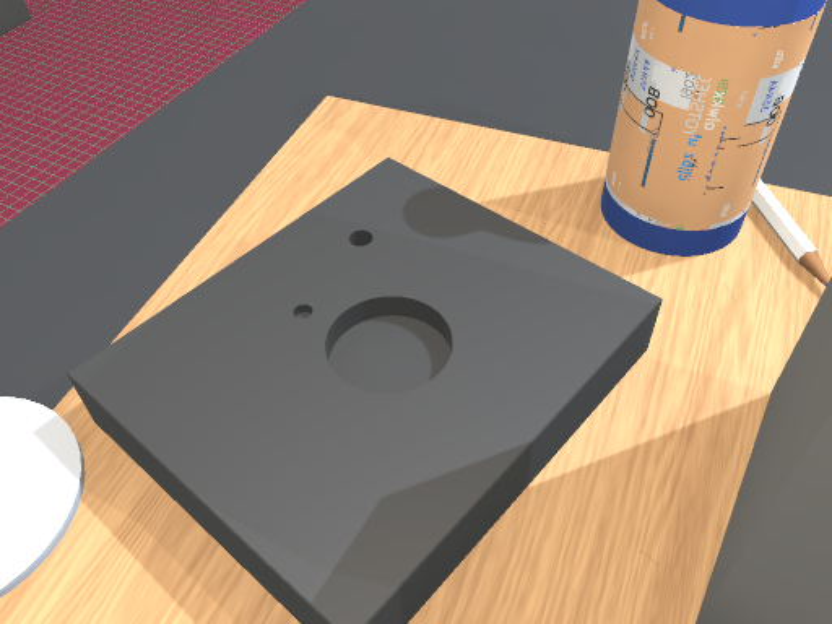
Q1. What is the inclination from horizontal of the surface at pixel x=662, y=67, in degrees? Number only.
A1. 90

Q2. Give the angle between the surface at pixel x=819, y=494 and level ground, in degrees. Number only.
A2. 90

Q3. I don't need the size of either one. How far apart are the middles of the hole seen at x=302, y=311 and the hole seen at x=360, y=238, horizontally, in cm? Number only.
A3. 4.4

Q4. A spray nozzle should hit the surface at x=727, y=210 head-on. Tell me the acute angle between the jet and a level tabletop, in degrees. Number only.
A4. 0

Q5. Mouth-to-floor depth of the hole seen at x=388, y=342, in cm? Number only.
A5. 1.1

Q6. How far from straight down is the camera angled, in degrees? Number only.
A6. 43

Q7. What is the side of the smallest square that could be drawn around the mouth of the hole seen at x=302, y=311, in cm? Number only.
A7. 0.7

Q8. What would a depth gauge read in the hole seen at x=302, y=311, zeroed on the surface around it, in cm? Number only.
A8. 0.4

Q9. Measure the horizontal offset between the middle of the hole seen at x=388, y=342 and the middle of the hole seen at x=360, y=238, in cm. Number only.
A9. 5.6

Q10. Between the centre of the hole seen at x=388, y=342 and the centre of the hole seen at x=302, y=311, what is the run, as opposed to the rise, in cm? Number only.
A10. 3.5

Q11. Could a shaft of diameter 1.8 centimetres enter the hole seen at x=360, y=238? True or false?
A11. false

